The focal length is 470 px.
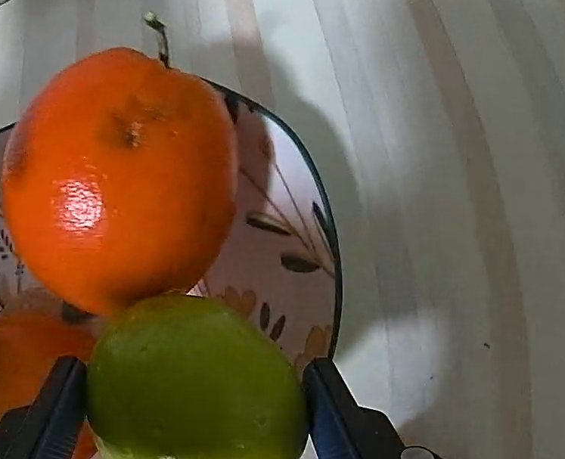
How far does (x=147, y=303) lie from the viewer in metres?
0.112

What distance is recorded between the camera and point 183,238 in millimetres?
119

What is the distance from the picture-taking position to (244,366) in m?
0.098

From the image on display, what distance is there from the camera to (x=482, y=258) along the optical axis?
162 mm

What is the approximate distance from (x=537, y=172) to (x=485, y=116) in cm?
3.0

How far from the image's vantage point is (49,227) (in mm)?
109

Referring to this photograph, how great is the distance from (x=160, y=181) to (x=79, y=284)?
1.49 inches

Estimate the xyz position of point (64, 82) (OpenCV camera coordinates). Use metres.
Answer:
(-0.057, -0.041, 0.112)

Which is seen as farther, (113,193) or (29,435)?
(113,193)

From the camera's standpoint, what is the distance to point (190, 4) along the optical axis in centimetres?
20.7

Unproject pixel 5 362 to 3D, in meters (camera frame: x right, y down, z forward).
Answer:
(-0.088, 0.043, 0.127)

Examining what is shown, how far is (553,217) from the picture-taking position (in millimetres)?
159

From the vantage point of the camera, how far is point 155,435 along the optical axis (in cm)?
8.9

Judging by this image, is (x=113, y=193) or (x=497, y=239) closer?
(x=113, y=193)

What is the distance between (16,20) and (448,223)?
0.263m

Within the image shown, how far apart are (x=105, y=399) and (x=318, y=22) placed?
17.2cm

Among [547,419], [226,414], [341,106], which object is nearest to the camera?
[226,414]

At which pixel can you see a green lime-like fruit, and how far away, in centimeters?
(197, 401), 9.1 centimeters
